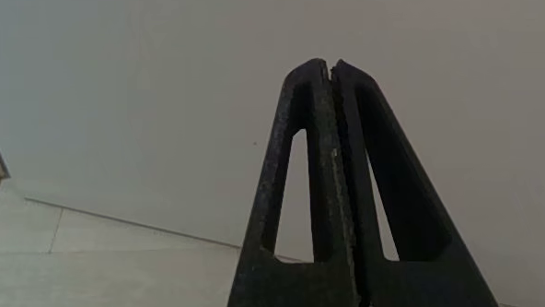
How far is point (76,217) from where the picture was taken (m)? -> 1.022m from the camera.
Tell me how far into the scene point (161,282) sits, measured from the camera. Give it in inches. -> Point (161,282) sits about 36.8in away.
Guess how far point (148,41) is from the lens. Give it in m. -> Depth: 0.725m.
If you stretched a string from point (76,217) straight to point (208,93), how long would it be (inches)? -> Looks like 16.0in.
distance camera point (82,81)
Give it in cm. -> It's 80.5cm away.
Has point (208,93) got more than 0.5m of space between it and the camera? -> yep
